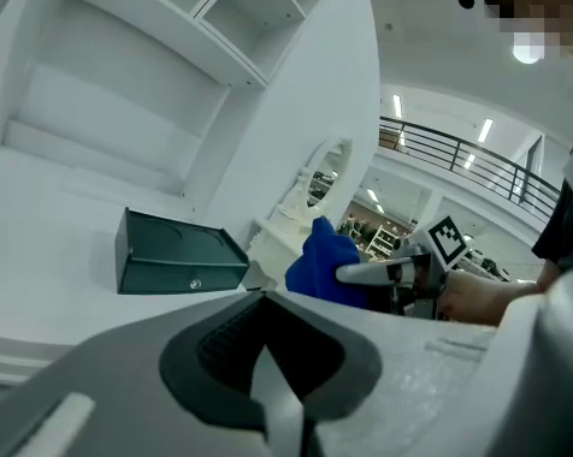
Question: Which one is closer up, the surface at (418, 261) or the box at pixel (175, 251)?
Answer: the surface at (418, 261)

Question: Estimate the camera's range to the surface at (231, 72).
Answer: 42.3 cm

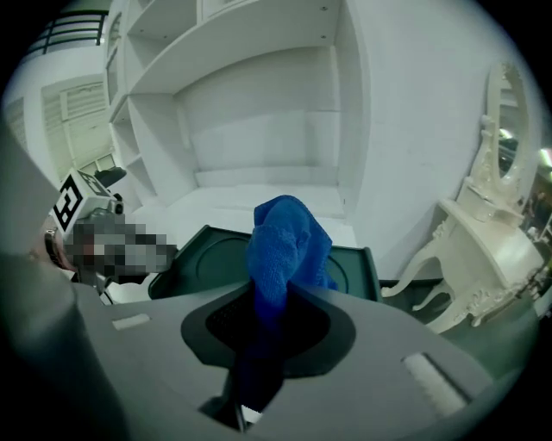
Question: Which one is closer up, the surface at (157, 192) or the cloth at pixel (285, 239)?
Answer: the cloth at pixel (285, 239)

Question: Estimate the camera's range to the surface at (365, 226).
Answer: 55.4 cm

